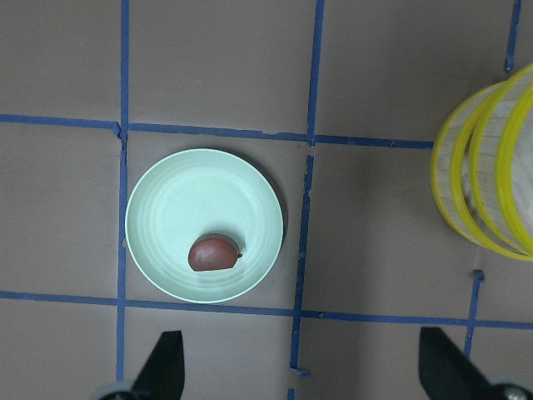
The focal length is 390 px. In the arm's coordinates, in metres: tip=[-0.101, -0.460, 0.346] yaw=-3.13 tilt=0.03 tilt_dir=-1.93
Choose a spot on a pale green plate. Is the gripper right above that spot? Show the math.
Pale green plate: pixel (198, 192)
Where the gripper would land: (278, 222)
Offset right in the picture ≈ -0.104 m
Offset up in the picture ≈ 0.041 m
Picture right, in the arm's axes = (cos(yaw), sin(yaw)) = (cos(-3.13), sin(-3.13)) = (-1.000, -0.012)
Picture up, in the arm's axes = (-sin(yaw), cos(yaw)) = (0.012, -1.000)
Move = offset right * picture right + offset up * picture up = -0.104 * (-1.000, -0.012) + 0.041 * (0.012, -1.000) = (0.104, -0.040) m
Target = tip + move = (-0.101, -0.460) + (0.104, -0.040) = (0.003, -0.500) m
Distance to move = sqrt(0.104^2 + (-0.040)^2) = 0.111 m
Lined up (within 0.02 m)? 0.111 >= 0.02, so no
